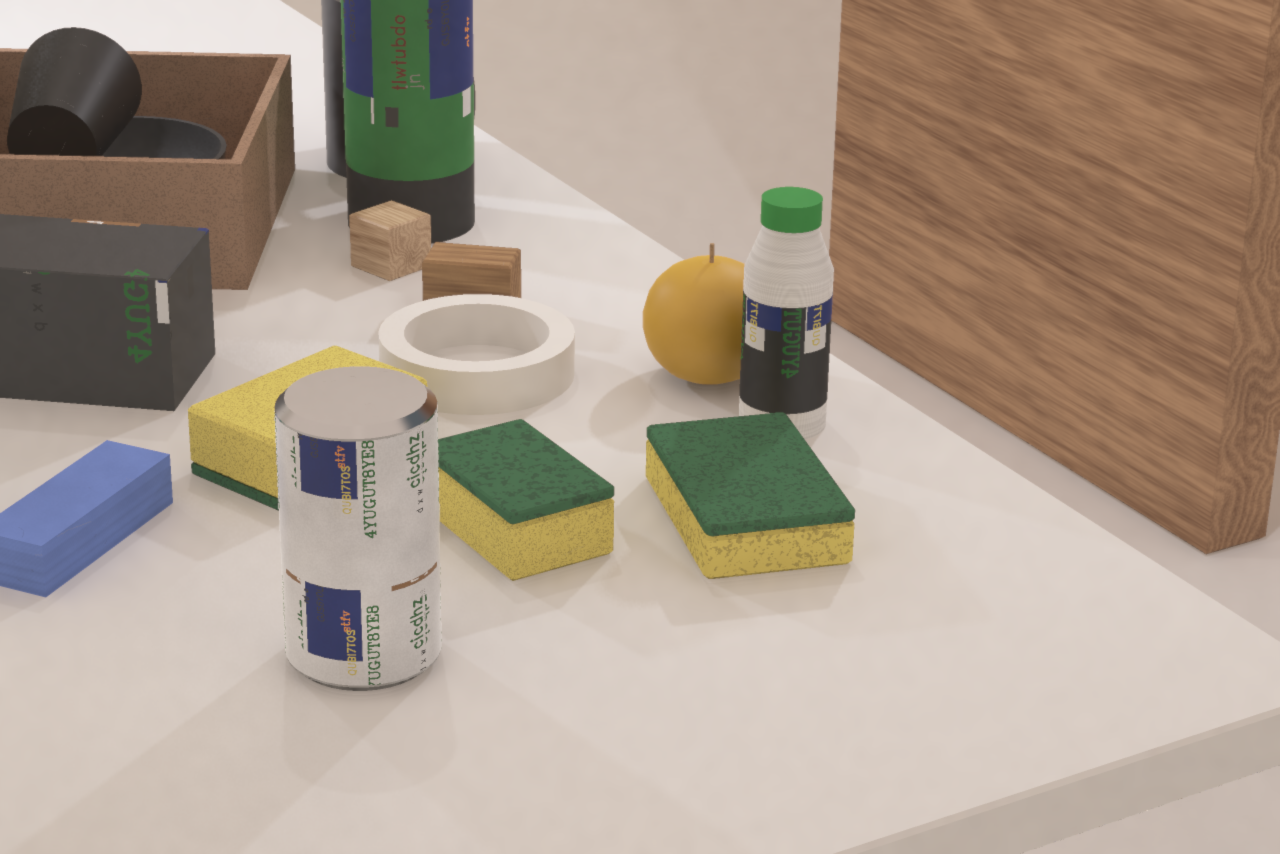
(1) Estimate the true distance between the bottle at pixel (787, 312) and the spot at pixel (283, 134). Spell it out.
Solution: forty-five centimetres
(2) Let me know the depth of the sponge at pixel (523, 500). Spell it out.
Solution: one hundred twenty centimetres
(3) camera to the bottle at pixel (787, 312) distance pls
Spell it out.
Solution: one hundred thirty-one centimetres
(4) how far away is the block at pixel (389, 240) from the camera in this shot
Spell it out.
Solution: one hundred fifty-one centimetres
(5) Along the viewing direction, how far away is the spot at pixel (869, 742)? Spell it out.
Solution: one hundred eight centimetres
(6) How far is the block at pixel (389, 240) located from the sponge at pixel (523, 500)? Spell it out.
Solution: thirty-five centimetres
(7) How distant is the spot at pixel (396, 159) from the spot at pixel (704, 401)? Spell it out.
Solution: twenty-eight centimetres
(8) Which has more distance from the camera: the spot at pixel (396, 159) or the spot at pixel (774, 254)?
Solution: the spot at pixel (396, 159)
